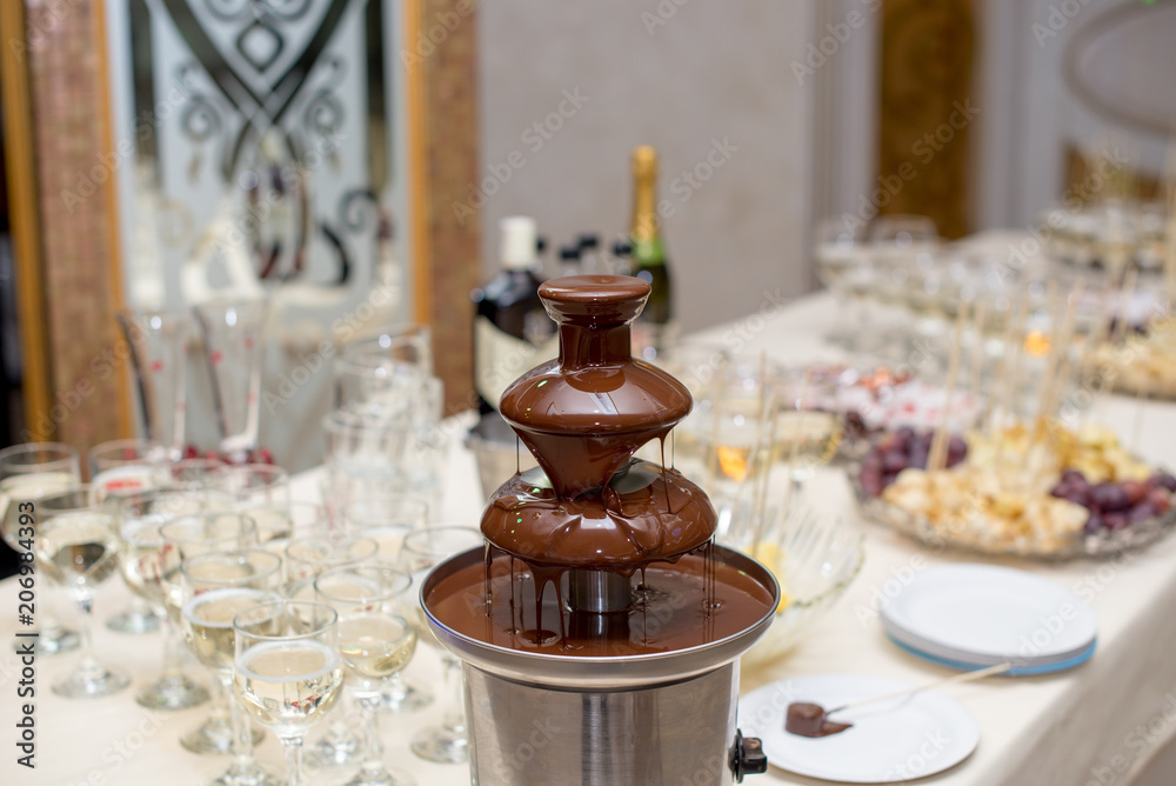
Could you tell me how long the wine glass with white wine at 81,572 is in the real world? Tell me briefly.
Approximately 16 centimetres.
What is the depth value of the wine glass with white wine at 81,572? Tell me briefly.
Looks like 138 centimetres.
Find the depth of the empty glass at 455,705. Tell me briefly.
Somewhere near 134 centimetres.
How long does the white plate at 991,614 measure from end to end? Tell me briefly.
Maybe 18 centimetres.
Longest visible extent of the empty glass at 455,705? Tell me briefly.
17 centimetres or so.
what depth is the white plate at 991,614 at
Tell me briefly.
152 centimetres, roughly.
